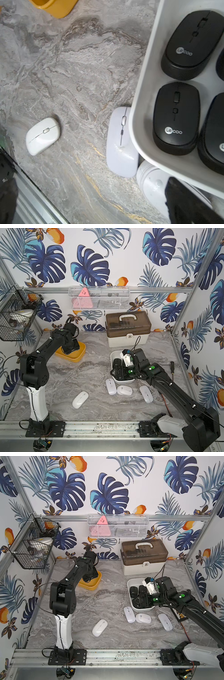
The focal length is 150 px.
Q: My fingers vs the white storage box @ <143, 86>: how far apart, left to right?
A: Right: 6.7cm.
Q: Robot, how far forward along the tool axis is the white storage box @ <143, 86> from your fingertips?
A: 13.1cm.
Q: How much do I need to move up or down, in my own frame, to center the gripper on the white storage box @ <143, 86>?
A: Up: 1.3cm.
